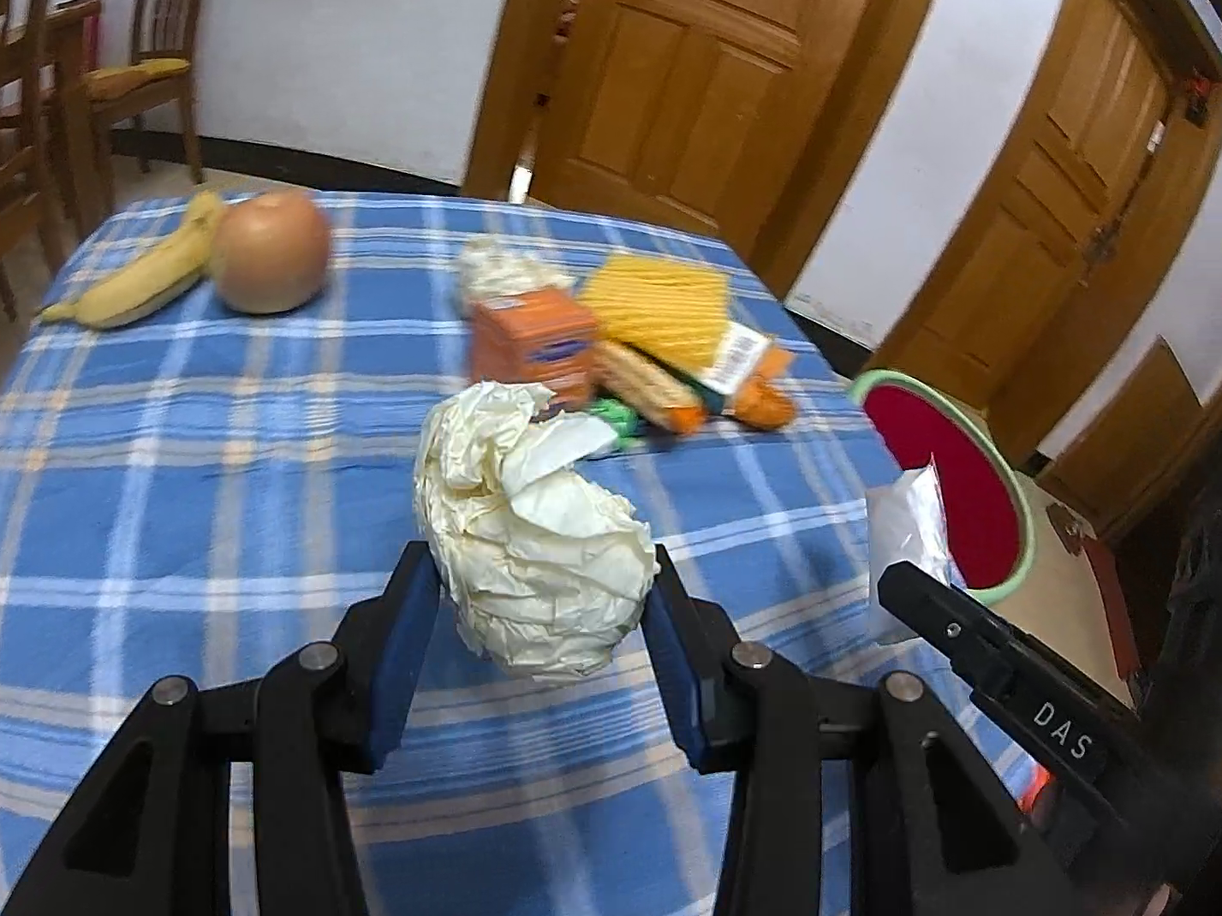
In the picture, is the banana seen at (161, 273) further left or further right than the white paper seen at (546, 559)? left
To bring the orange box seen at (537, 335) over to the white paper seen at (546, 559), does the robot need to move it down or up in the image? down
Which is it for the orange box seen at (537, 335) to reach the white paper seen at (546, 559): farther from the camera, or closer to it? closer
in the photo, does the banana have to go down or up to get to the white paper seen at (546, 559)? down
